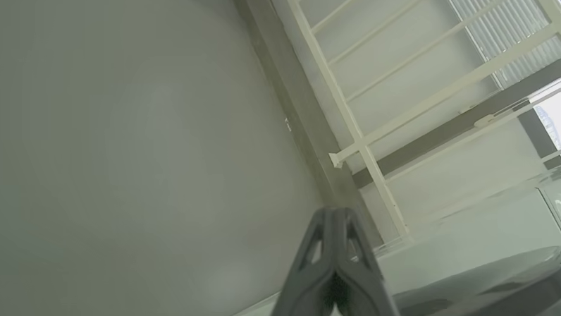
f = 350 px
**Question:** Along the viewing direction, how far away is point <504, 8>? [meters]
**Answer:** Approximately 1.057 meters.

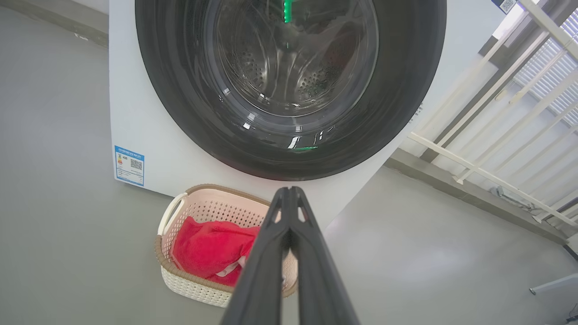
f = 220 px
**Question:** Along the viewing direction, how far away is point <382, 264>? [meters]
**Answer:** Approximately 0.727 meters.

